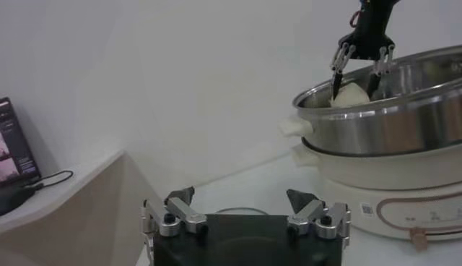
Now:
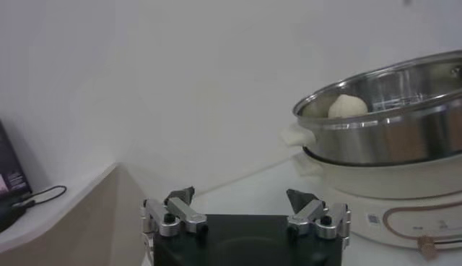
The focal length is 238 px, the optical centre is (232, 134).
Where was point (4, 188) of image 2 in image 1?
[15, 171]
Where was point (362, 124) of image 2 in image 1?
[360, 114]
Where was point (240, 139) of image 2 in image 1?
[242, 132]
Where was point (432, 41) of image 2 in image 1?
[441, 37]
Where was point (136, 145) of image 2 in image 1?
[141, 134]
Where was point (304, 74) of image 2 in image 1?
[308, 68]
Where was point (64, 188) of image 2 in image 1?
[71, 173]
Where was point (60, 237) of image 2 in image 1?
[67, 221]
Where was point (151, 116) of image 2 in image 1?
[156, 106]
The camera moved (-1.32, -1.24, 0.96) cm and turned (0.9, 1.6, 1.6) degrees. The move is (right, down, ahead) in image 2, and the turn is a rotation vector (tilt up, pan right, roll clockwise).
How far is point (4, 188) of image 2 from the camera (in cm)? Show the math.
In image 1: (15, 171)
Lens distortion: small
With the camera's turn undone = (15, 171) rotated by (-0.9, -1.6, -1.6) degrees = (3, 182)
Parallax in y = 182 - 188 = -6 px, too small to triangulate
Depth by eye ≈ 68.3 cm
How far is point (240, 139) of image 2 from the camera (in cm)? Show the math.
In image 1: (242, 132)
Lens distortion: small
With the camera's turn undone = (242, 132) rotated by (-0.9, -1.6, -1.6) degrees = (235, 136)
Parallax in x = 235 - 240 = -5 px, too small to triangulate
Depth by eye ≈ 73.9 cm
